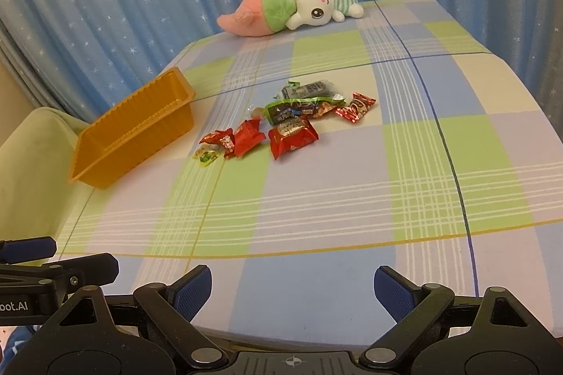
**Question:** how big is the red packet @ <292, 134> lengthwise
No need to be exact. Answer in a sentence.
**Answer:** Based on the photo, the length of the red packet @ <292, 134> is estimated at 6cm.

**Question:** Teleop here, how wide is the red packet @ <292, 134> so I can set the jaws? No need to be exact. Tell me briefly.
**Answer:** The estimated width of the red packet @ <292, 134> is 4cm.

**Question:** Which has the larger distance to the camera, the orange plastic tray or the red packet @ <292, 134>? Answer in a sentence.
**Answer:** Of the orange plastic tray and the red packet @ <292, 134>, the one farther from the camera is the orange plastic tray.

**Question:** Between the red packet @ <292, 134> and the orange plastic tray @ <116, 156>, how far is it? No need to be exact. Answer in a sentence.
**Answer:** The straight-line distance between the orange plastic tray @ <116, 156> and the red packet @ <292, 134> is 30cm.

